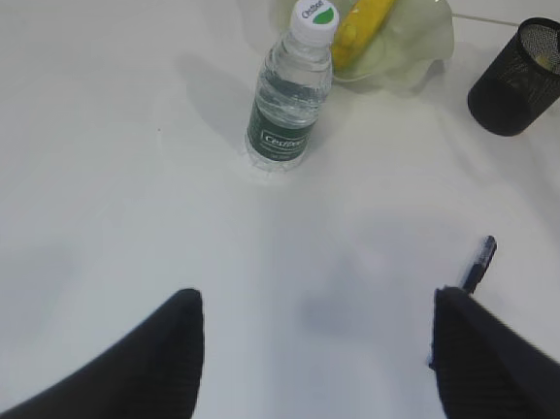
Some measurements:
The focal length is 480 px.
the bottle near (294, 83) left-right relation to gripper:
left
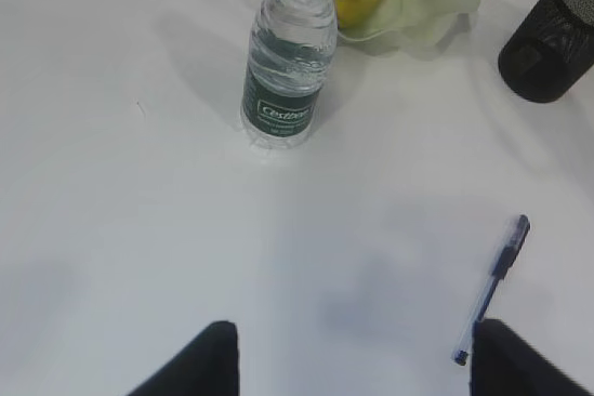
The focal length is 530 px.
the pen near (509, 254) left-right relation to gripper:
right
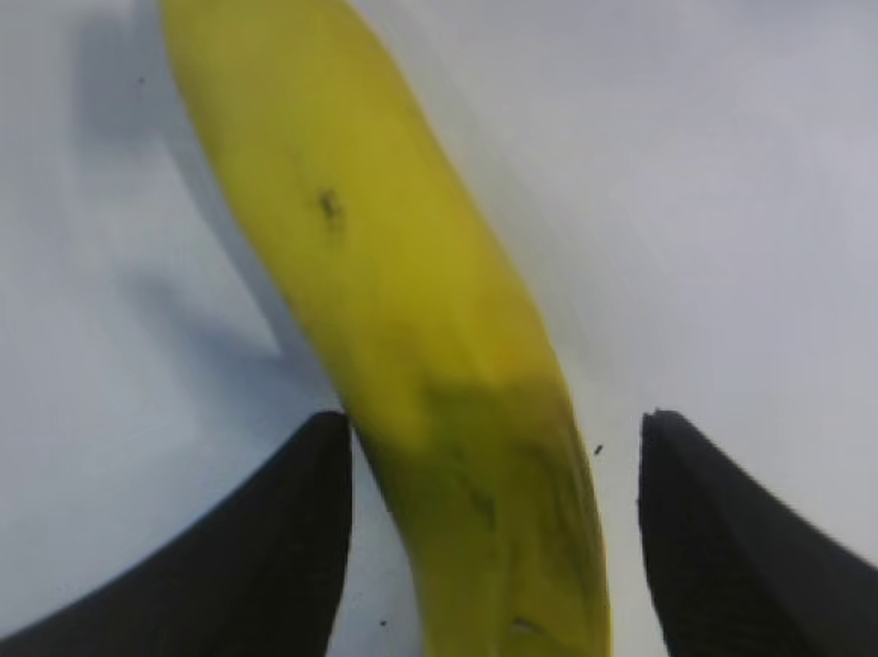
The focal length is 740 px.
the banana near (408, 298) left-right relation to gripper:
left
